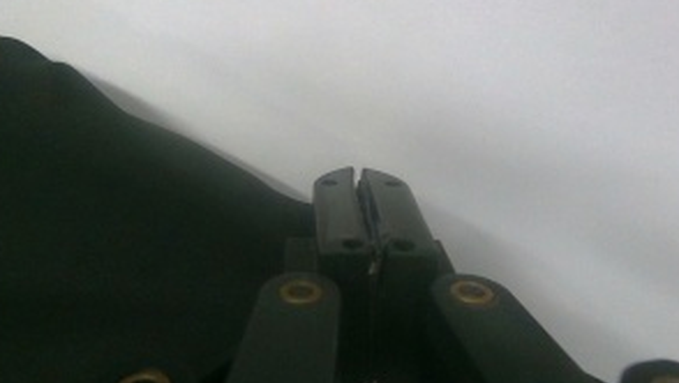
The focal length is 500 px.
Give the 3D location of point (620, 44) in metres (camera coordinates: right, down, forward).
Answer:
(0.082, -0.043, 0.153)

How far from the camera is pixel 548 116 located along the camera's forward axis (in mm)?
144

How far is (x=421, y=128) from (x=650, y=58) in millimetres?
70

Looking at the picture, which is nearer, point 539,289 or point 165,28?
point 539,289

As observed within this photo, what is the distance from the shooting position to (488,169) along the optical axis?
13.8 centimetres

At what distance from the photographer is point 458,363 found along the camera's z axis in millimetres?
64

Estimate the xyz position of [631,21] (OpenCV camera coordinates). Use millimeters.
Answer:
(88, -51, 156)

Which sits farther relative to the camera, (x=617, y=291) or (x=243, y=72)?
(x=243, y=72)

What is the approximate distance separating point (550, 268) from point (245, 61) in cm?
10.6

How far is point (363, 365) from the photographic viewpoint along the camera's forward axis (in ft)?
0.28

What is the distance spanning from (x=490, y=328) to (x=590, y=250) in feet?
0.25

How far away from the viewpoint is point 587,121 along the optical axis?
0.468ft

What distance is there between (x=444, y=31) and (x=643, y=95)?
0.192 ft

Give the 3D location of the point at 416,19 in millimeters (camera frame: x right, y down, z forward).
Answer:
(24, -55, 160)

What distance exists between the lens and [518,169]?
0.14 meters

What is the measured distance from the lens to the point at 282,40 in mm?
159

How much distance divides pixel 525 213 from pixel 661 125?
47 millimetres

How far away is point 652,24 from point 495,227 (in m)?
0.08

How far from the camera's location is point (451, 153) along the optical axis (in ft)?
0.46

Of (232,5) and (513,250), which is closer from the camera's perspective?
(513,250)

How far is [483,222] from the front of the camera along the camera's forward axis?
132 millimetres
